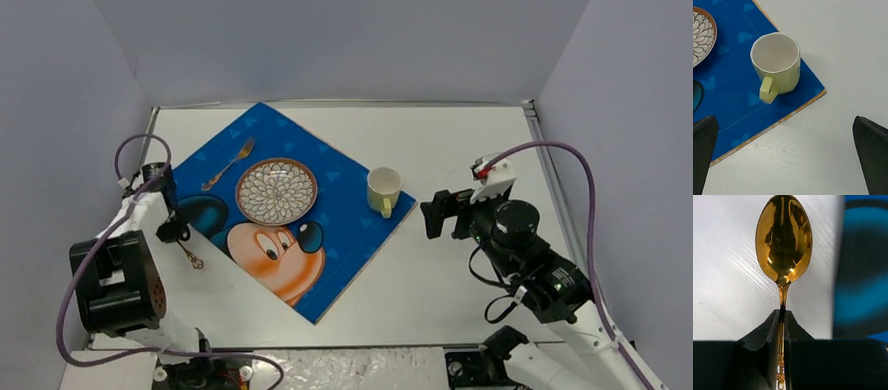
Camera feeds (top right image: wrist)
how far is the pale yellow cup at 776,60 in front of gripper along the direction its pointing 0.241m
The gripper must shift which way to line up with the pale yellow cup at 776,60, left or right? left
